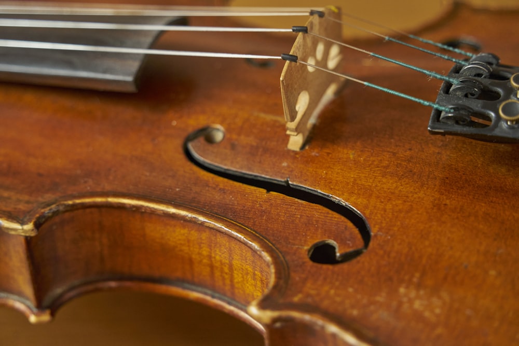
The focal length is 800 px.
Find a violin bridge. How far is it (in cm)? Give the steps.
Pixel: (309, 78)
Edge pixels: (291, 149), (330, 7)
Size in pixels = √((330 − 291)² + (149 − 7)²) = 147 px
Actual size ≈ 4.1 cm
Depth = focal length × actual size / size in pixels = 800 × 4.1 / 147 = 22.3 cm
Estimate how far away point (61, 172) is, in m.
0.233
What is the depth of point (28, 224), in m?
0.217
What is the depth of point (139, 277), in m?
0.242
